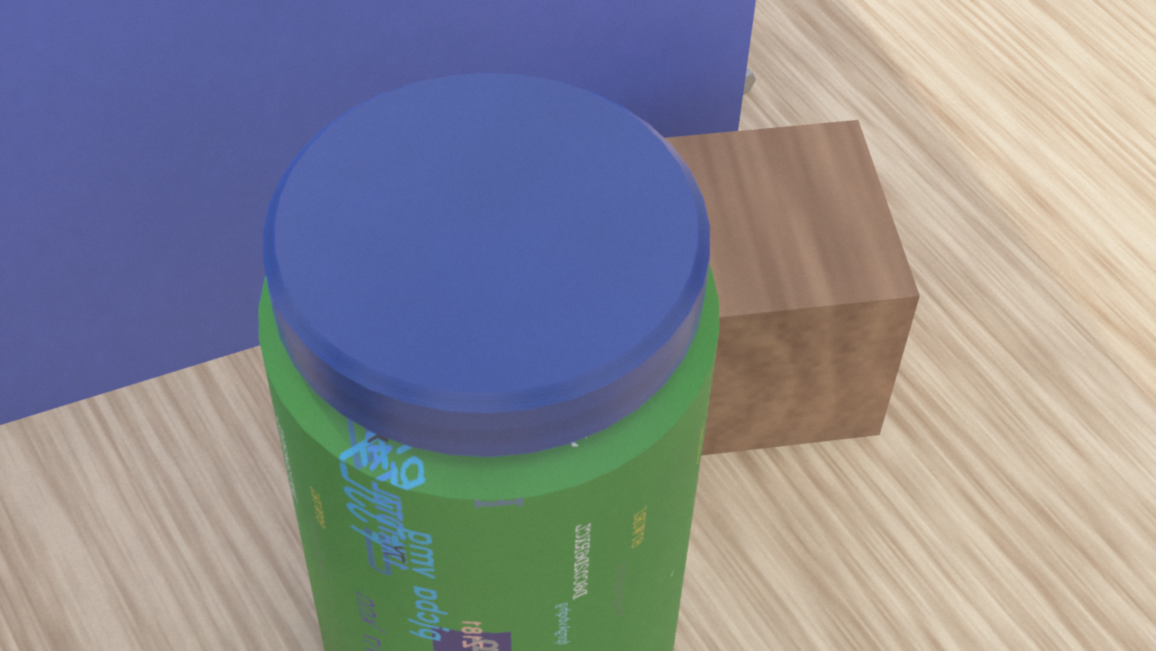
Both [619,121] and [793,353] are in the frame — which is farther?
[793,353]

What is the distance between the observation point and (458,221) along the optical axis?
0.828 feet

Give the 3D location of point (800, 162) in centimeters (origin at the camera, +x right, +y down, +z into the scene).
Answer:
(5.2, -3.8, 39.2)

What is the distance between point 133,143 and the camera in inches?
14.06

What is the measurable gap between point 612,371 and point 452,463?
28 millimetres

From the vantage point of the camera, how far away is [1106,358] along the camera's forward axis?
1.401 feet

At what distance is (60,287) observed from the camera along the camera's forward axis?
0.381 meters

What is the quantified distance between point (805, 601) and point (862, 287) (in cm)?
7.3

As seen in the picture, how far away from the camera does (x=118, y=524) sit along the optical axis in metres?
0.392

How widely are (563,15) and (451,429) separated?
165 mm

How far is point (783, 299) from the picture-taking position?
36.7cm

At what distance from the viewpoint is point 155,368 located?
41.5 cm

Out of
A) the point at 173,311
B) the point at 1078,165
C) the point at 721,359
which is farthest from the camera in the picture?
the point at 1078,165

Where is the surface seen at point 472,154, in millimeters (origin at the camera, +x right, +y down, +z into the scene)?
(-16, -26, 261)

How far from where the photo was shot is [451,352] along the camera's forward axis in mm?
238

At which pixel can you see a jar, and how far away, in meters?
(490, 368), 0.236 meters

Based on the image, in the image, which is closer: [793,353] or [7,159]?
[7,159]

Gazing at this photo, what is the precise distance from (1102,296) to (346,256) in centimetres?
25.6
